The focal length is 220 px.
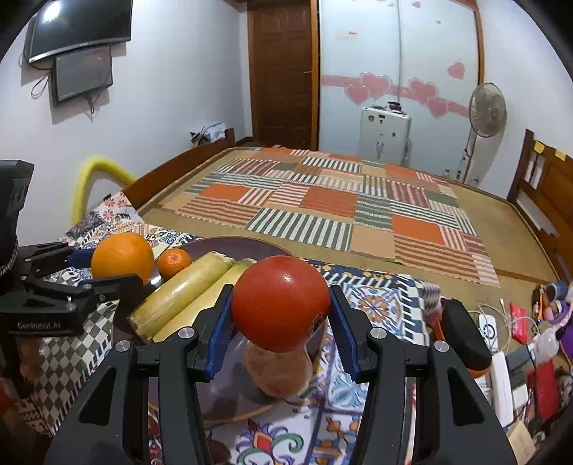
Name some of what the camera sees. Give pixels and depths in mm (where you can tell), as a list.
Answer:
- tomato (281, 302): 89 mm
- pedestal fan (485, 118)
- wooden door (283, 72): 2035 mm
- wooden bed (358, 215): 667 mm

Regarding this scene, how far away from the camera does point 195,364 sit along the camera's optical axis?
0.062 metres

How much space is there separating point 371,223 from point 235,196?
0.472 metres

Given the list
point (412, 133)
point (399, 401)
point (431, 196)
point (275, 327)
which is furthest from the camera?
point (412, 133)

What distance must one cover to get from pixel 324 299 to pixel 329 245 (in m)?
0.472

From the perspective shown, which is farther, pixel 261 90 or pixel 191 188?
pixel 261 90

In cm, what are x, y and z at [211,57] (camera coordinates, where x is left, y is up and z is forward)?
(68.2, 179.2, 157.0)

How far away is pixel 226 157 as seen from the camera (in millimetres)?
1145

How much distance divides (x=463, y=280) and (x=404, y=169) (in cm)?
79.7

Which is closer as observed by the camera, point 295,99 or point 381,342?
point 381,342

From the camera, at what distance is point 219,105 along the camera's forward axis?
1.985 meters

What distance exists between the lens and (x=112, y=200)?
604 millimetres

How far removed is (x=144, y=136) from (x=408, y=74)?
83.51 inches

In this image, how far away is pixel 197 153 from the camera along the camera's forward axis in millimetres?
1022

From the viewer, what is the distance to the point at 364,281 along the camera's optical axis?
22.4 cm

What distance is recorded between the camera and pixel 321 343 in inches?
5.71

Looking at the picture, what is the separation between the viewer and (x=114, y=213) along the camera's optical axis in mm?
589

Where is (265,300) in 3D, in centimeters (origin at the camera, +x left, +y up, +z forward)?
(0.6, -2.6, 9.0)
